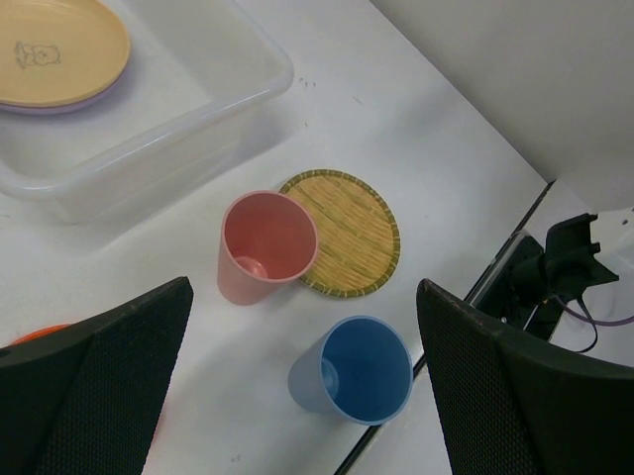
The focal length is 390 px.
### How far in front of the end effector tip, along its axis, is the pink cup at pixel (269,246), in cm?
17.6 centimetres

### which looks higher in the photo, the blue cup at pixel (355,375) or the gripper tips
the gripper tips

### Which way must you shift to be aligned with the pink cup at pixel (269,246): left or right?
left

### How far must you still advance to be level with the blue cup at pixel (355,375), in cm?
6.7 centimetres

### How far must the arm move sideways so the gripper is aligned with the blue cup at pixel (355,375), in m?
right by 0.045 metres

